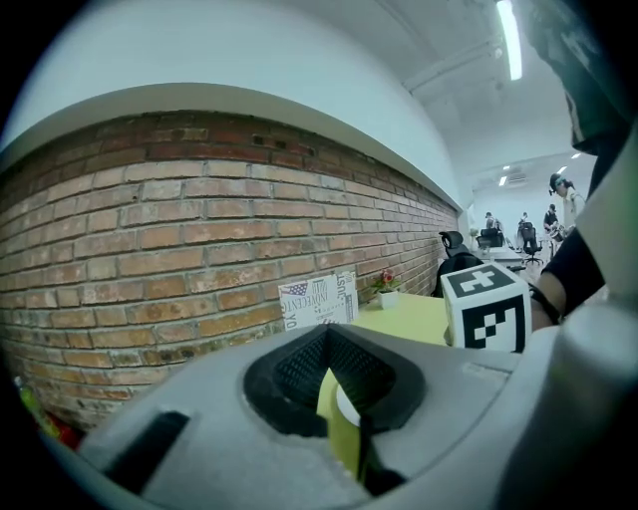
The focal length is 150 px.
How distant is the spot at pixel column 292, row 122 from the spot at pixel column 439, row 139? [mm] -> About 2334 mm
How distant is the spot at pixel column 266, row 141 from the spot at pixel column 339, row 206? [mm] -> About 342 mm
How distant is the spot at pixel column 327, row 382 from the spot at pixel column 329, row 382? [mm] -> About 4 mm
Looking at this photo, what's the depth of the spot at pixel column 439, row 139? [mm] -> About 1489 mm
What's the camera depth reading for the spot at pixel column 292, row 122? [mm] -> About 394 mm
